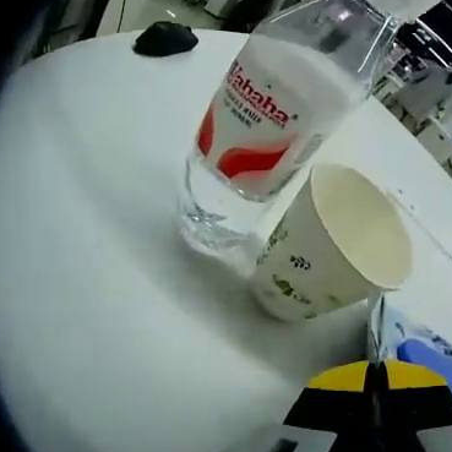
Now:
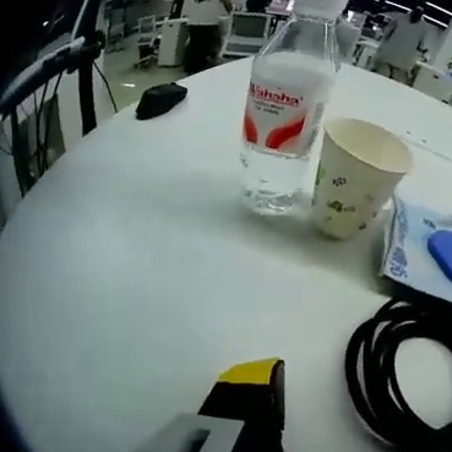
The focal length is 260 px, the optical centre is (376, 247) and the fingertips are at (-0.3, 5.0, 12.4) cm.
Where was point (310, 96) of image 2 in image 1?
[309, 119]
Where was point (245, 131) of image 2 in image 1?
[200, 132]
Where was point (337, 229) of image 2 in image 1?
[277, 309]
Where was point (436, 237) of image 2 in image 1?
[405, 345]
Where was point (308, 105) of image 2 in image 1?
[299, 132]
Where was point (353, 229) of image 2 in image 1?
[297, 316]
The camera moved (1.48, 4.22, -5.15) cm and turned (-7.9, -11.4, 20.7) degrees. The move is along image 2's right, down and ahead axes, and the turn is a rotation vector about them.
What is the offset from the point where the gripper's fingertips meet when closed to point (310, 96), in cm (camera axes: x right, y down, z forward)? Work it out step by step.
Same point in image 1: (309, 119)
Lens distortion: too large to triangulate
Depth by eye ≈ 13.3 cm
Right of the camera ≈ -4.0 cm
Down from the camera ≈ -9.0 cm
Offset = (right, down, depth) - fingertips = (-4.0, -9.0, 13.3) - (-0.3, 5.0, 12.4) = (-3.7, -14.0, 0.9) cm
Between the fingers? no
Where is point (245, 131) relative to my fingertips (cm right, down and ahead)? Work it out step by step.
Same point in image 1: (200, 132)
Lens distortion: too large to triangulate
Depth by eye ≈ 14.6 cm
Right of the camera ≈ -8.8 cm
Down from the camera ≈ -7.8 cm
Offset = (right, down, depth) - fingertips = (-8.8, -7.8, 14.6) - (-0.3, 5.0, 12.4) = (-8.5, -12.8, 2.2) cm
Between the fingers? no
